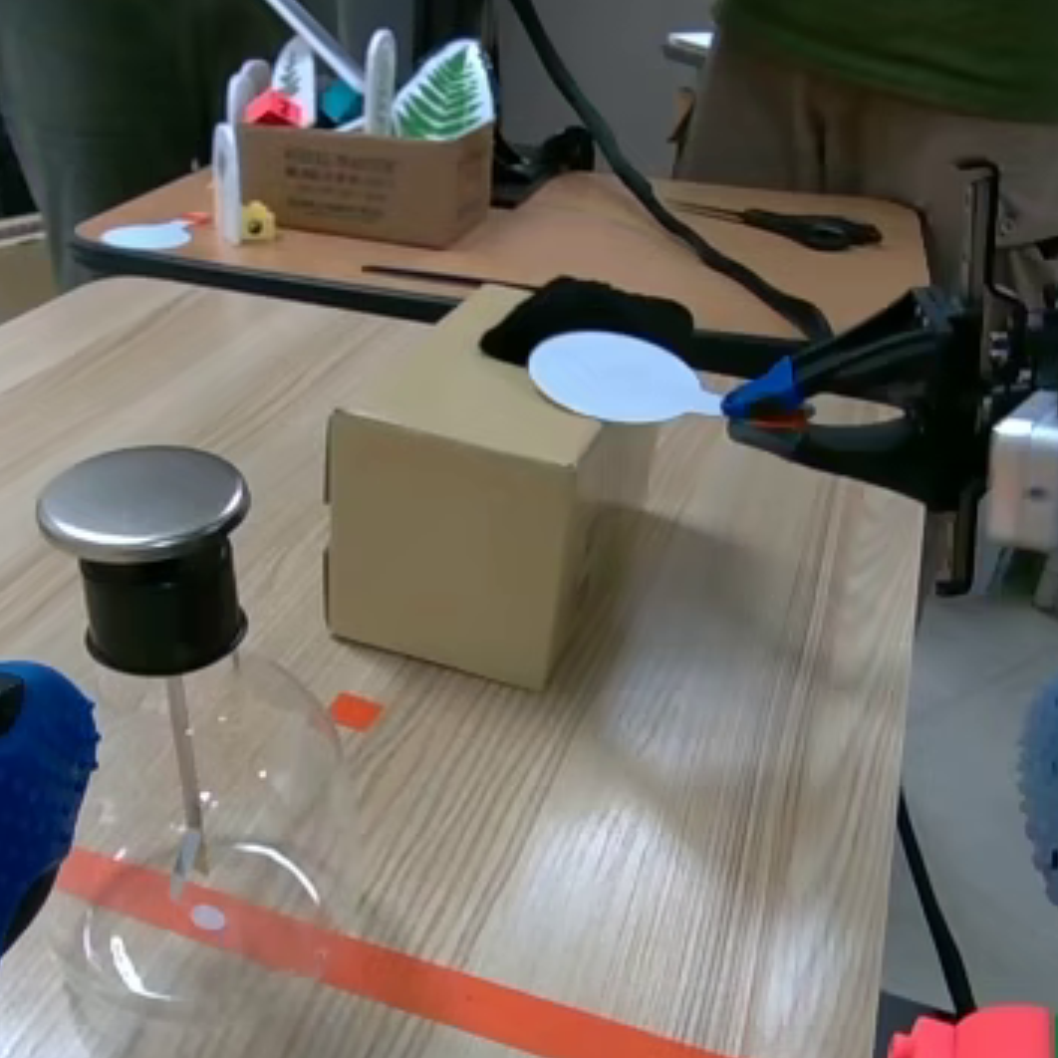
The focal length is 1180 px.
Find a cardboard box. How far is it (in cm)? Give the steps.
Position in the image: (407, 192)
Opposite edges: (243, 186), (488, 186)
Apparent size = 488 - 243 = 245 px
Physical size ~ 20.6 cm
Distance = focal length * physical size / apparent size = 1180 * 20.6 / 245 = 99.2 cm
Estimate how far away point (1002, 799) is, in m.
1.60
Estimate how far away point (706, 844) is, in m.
0.41
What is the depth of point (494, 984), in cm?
36.0
